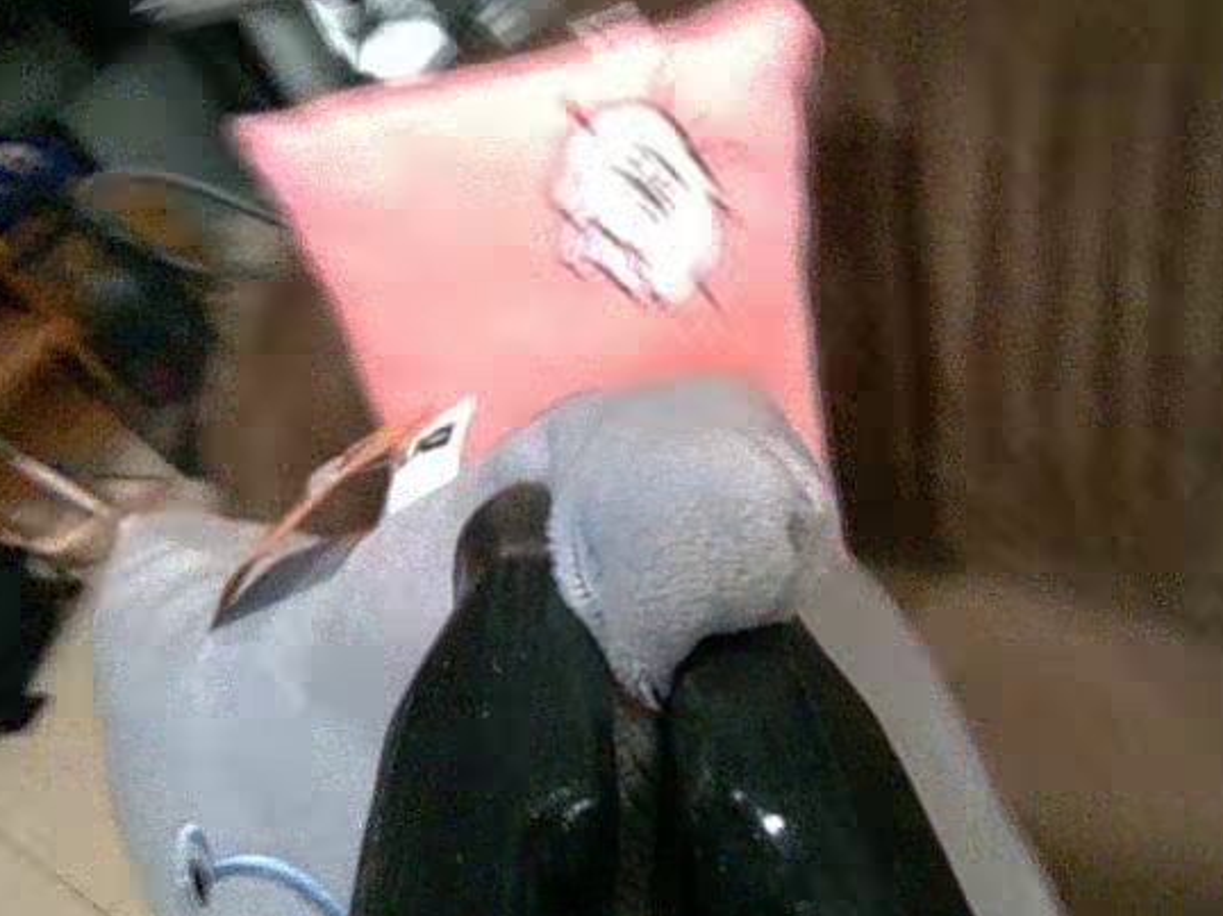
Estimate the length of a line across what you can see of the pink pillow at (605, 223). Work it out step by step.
True size ≈ 25.4 cm
Edges: (295, 228), (805, 220)
Size in pixels = sqrt((805 - 295)^2 + (228 - 220)^2) = 510 px
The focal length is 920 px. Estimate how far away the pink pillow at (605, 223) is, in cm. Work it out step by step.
Depth = focal length * true size / size in pixels = 920 * 25.4 / 510 = 45.8 cm
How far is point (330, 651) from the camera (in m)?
0.142
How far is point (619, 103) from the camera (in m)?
0.415
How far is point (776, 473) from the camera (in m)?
0.069
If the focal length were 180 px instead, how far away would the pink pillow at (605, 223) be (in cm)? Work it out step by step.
Depth = focal length * true size / size in pixels = 180 * 25.4 / 510 = 9.0 cm
